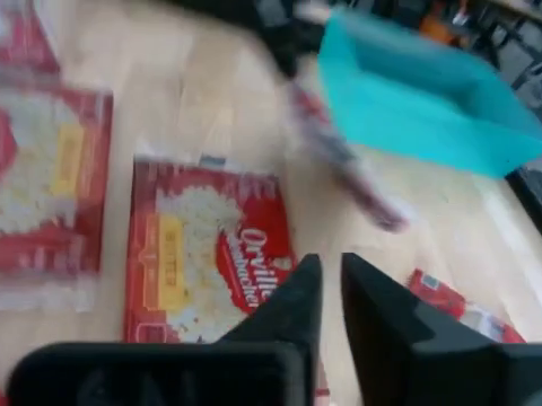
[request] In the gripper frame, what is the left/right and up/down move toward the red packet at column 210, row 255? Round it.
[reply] It's 0.06 m to the left and 0.05 m down in the gripper's frame.
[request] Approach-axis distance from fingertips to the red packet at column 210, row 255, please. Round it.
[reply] Something like 0.10 m.
